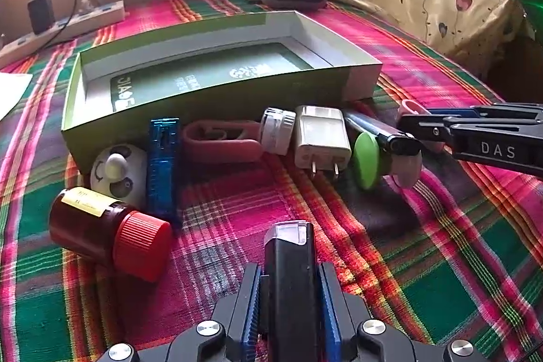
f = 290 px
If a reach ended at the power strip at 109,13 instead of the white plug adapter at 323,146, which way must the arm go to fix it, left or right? right
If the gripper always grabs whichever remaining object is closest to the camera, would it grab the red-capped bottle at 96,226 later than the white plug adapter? no
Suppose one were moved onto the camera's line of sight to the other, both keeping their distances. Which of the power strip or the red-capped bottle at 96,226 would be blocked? the power strip
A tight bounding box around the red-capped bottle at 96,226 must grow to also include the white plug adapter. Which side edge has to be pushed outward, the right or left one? right
